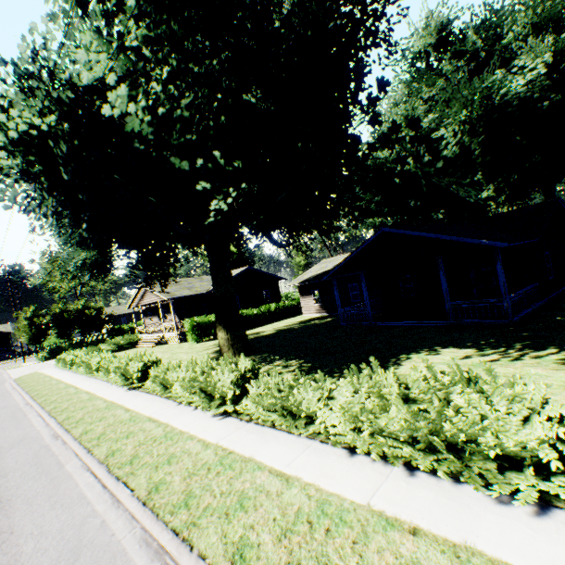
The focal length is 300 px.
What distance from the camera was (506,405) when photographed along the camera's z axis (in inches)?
176

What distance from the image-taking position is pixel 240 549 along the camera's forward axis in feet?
13.0

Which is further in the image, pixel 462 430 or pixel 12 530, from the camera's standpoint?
pixel 12 530

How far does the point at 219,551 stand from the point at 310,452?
8.11 feet

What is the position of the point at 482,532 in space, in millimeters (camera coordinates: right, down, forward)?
(2454, 3080, 3627)

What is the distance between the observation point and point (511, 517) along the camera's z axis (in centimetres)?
376

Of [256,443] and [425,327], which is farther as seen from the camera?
[425,327]

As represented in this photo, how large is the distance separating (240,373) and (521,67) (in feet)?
96.9

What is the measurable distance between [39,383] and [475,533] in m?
25.4

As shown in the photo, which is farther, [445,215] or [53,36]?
[445,215]

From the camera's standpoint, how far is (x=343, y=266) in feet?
67.2

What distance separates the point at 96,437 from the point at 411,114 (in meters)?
35.2

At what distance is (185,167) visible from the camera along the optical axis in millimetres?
11853

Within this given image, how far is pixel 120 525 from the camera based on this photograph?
16.4 ft

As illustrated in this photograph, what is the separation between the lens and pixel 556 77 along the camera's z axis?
21.7 metres

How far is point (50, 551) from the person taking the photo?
4.69m

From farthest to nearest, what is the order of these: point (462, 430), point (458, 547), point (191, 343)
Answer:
point (191, 343)
point (462, 430)
point (458, 547)

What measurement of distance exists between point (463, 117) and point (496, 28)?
10.9 metres

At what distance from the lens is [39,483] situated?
688 centimetres

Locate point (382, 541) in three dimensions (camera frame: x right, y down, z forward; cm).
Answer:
(126, 330, 373)

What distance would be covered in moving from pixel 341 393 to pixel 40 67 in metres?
16.4

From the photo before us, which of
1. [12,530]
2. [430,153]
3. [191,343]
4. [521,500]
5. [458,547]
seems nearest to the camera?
[458,547]

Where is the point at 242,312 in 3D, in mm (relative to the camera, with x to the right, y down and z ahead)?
(-4109, 3115, 29944)
